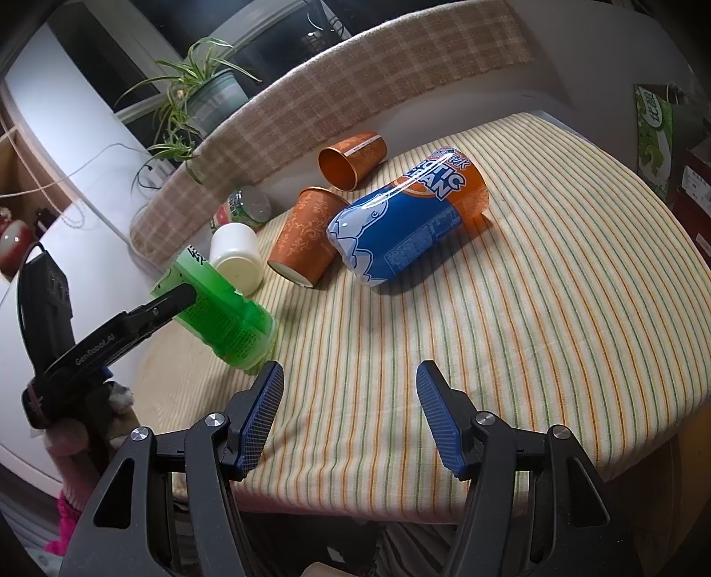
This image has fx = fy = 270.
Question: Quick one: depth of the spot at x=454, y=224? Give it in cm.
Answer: Approximately 19.4 centimeters.

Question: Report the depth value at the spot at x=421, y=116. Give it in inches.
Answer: Approximately 13.7 inches.

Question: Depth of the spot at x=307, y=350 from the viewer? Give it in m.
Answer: Approximately 0.227 meters.

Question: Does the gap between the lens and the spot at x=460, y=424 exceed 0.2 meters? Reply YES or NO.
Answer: NO.

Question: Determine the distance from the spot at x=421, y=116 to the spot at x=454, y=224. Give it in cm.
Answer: Approximately 27.4 centimeters.

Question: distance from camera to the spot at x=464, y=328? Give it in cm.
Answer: Approximately 16.5 centimeters.

